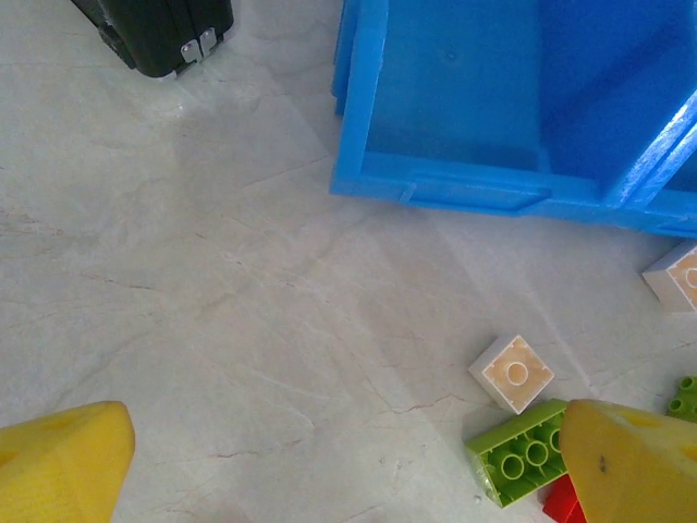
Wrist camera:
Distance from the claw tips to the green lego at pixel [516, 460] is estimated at 0.184 m.
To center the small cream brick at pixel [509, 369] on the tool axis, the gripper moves 0.094 m right and 0.088 m down.
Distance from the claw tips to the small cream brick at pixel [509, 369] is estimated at 0.177 m.
